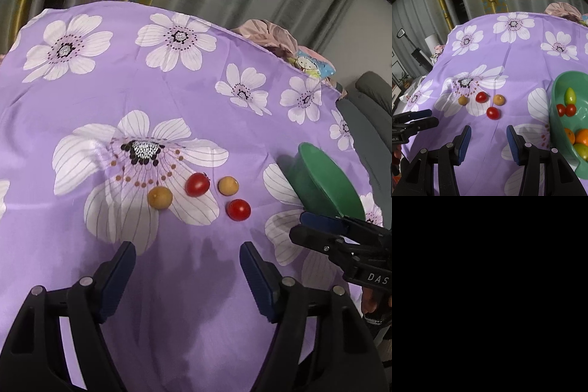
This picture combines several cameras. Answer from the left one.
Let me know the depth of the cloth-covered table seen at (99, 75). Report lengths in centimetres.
33.0

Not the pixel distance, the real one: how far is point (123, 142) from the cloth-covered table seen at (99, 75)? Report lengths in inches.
11.7

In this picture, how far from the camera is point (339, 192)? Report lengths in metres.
0.337

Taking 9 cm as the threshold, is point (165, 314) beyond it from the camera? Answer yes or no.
yes

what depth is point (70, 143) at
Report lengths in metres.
0.165

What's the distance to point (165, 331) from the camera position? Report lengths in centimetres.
12.5

